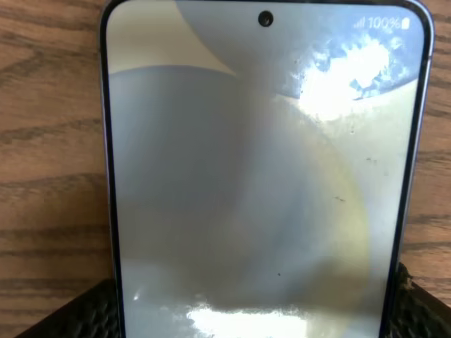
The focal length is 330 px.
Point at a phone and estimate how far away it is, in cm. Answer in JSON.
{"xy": [263, 93], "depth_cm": 7.4}
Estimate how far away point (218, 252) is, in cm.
8.4
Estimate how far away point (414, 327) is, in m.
0.065
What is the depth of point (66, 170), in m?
0.087
